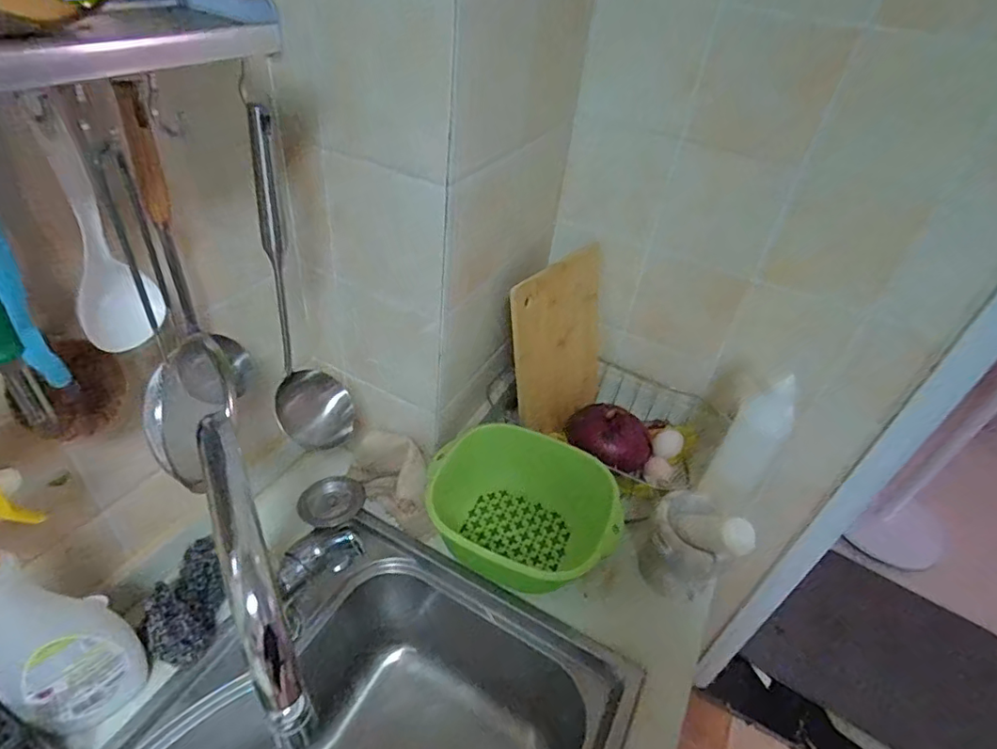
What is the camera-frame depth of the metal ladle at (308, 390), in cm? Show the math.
Edges: (247, 103), (345, 441)
Real span parallel to the image plane ≈ 33.9 cm
Apparent span = √((345 − 247)² + (441 − 103)²) = 352 px
Focal length ≈ 550 px
Depth = focal length × real span / apparent span = 550 × 33.9 / 352 = 53.0 cm
